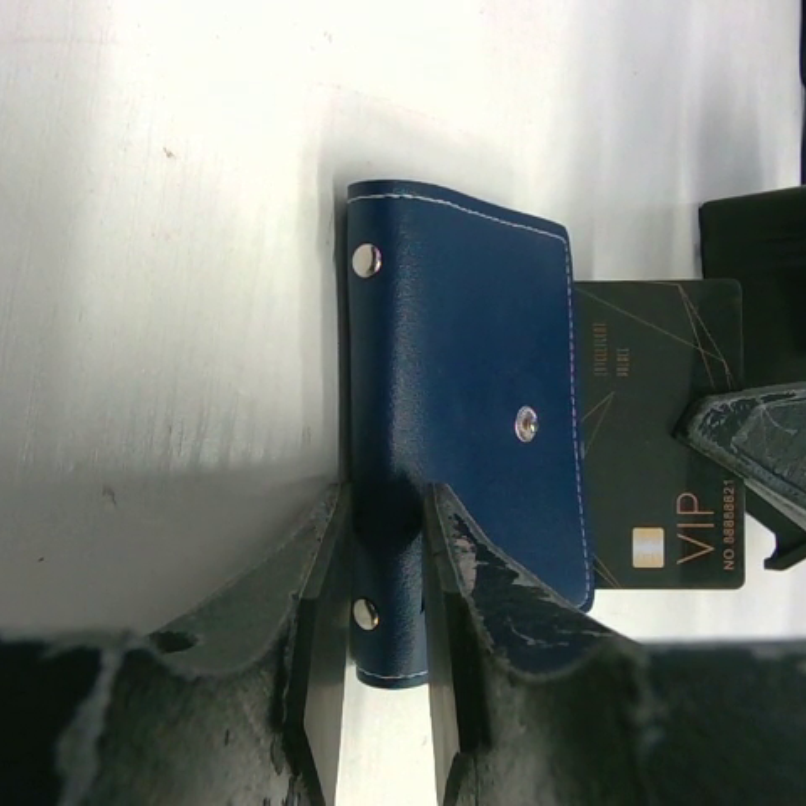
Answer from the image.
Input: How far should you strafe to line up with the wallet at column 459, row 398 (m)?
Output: Estimate: 0.016m to the right.
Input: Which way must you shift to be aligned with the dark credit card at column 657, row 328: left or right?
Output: Right, that's it.
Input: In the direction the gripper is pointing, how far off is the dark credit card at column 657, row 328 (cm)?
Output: Still 6.4cm.
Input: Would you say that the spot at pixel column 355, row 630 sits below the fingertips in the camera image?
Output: Yes.
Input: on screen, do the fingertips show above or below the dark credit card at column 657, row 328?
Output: The fingertips appear below the dark credit card at column 657, row 328 in the shot.
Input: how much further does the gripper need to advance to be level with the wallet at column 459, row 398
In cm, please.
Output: Roughly 2.2cm.
